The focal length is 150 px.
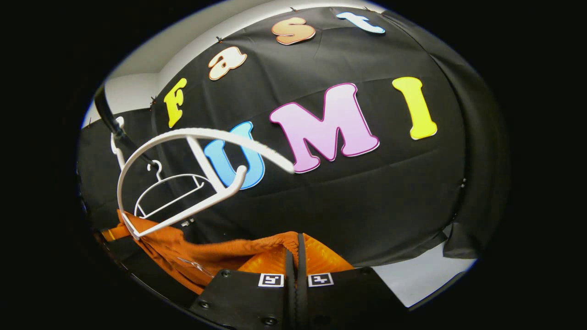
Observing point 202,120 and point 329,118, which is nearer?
point 329,118

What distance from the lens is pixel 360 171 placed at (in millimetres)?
512

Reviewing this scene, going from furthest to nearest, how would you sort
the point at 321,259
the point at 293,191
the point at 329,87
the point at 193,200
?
1. the point at 193,200
2. the point at 293,191
3. the point at 329,87
4. the point at 321,259

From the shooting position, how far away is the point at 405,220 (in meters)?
0.53

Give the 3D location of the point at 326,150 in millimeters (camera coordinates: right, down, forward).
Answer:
(111, -74, 509)

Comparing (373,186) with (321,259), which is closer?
(321,259)

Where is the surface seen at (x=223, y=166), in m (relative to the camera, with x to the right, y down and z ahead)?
(-0.338, -0.015, 0.636)

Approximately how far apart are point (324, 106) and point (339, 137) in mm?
139

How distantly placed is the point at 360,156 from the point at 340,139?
105 millimetres

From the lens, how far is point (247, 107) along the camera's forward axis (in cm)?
53.9

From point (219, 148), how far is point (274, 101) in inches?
13.53

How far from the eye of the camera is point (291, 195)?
600 mm

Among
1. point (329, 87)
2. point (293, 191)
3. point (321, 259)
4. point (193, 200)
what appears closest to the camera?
point (321, 259)

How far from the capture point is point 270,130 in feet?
1.78

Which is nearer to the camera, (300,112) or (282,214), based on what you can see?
(300,112)

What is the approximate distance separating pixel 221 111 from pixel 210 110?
7.4 centimetres

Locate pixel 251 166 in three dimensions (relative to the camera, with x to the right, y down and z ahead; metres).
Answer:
(-0.184, -0.014, 0.600)

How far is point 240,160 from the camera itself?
0.61 meters

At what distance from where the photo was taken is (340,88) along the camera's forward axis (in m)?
0.43

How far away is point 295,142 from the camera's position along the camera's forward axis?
0.53m

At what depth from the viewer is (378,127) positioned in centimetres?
44.9

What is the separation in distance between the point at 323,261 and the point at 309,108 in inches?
20.24

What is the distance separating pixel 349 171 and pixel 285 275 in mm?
504
